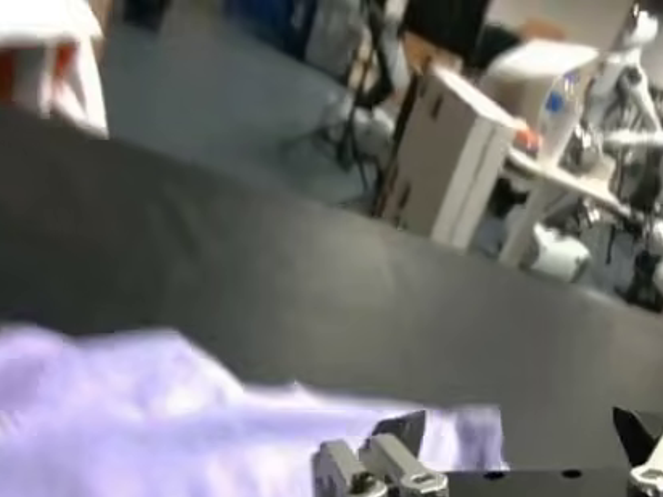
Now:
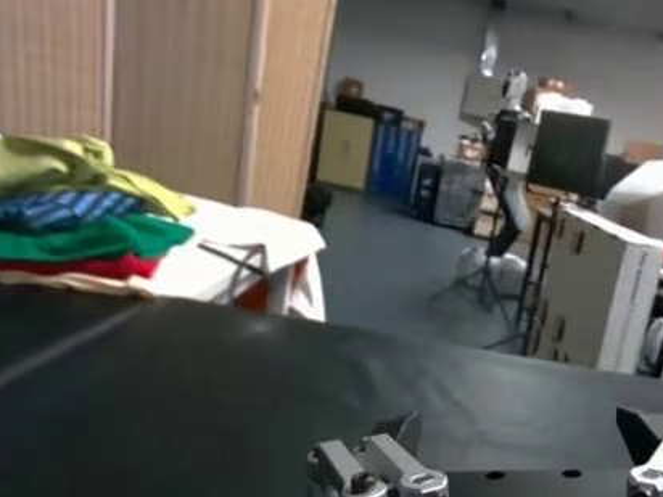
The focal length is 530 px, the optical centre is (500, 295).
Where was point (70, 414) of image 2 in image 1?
out of view
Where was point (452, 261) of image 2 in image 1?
[316, 108]
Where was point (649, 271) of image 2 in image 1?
[496, 148]
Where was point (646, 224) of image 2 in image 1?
[520, 106]
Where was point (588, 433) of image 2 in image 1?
[336, 280]
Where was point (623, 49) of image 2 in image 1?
out of view
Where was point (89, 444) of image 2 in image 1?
out of view
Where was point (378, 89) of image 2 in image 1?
out of view
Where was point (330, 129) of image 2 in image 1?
out of view
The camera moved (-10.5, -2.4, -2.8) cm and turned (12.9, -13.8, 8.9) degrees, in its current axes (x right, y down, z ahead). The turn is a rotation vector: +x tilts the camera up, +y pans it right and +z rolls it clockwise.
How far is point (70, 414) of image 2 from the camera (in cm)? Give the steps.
Same point in image 1: out of view, so can't triangulate
Depth by eye ≈ 36.6 cm
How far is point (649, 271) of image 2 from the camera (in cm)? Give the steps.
Same point in image 1: (496, 148)
Lens distortion: small
Corrected for the turn = (496, 148) rotated by (-12.9, 13.8, -8.9) degrees = (610, 262)
Shift in x = 610 - 649 = -39 px
Pixels from centre = 610 - 500 = 110 px
Depth = (focal length × move right - pixels from centre × move ahead) / shift = (530 × (-10.5) - 110 × (-2.8)) / (-39) = (-5565 - (-308)) / (-39) = -5257 / (-39) = 134.8 cm
